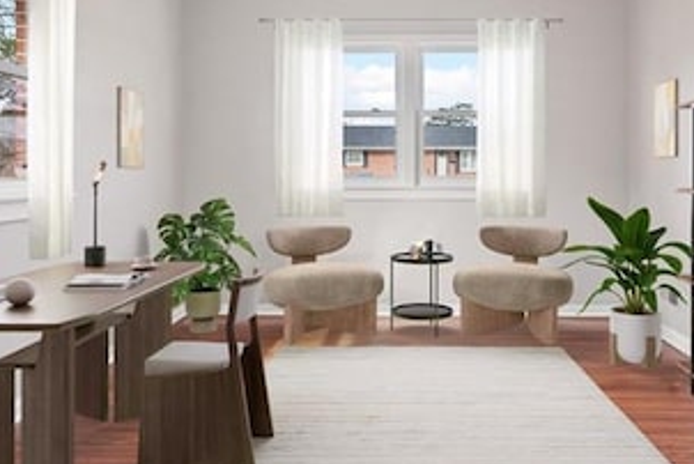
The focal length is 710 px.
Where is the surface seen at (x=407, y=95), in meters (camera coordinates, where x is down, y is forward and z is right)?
(-1.10, 5.58, 0.50)

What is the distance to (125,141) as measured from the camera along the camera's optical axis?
4.42m

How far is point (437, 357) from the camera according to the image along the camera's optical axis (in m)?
4.27

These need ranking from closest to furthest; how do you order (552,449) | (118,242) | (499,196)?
(552,449)
(118,242)
(499,196)

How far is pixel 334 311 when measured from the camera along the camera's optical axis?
16.2ft

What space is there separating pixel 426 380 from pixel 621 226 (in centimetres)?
142

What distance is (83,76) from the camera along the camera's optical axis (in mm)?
3928

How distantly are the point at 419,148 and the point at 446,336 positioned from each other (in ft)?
5.24

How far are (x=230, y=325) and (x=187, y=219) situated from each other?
10.5 ft

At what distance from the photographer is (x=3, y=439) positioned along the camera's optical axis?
2.44m

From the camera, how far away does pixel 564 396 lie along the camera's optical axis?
351 centimetres

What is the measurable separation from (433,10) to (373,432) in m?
3.47

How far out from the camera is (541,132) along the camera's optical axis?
206 inches

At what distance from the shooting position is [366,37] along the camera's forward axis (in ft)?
18.0

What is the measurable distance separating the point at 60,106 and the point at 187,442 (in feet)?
5.62

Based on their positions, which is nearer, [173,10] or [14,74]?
[14,74]

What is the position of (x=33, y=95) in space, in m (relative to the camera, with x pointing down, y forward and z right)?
(-0.63, 3.30, -1.41)

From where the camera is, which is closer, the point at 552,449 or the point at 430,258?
the point at 552,449

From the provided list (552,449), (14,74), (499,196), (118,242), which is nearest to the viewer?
(552,449)

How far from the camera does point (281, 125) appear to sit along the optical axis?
543 centimetres

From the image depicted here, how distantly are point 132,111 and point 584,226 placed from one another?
3360mm

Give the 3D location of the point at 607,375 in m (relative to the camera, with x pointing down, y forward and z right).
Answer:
(0.79, 3.87, 1.45)

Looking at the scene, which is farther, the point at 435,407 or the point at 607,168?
the point at 607,168
